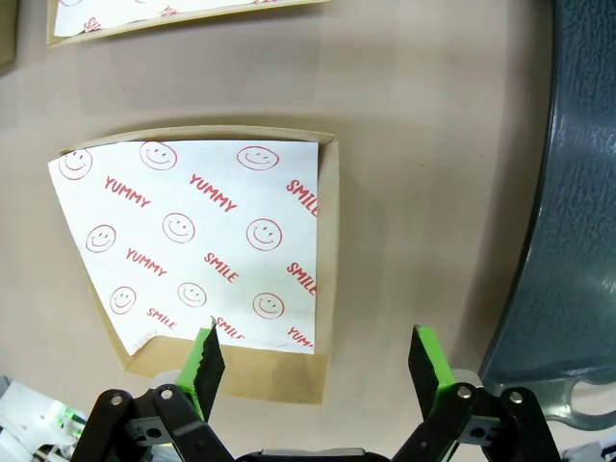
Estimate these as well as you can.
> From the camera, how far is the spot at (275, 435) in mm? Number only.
244
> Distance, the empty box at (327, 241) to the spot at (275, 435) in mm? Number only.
176
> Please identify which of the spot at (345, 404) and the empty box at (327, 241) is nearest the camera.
empty box at (327, 241)
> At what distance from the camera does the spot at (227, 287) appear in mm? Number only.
186
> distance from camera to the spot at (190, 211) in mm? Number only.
162
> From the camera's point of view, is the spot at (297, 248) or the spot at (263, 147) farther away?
spot at (297, 248)
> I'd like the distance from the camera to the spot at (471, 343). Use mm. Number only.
185
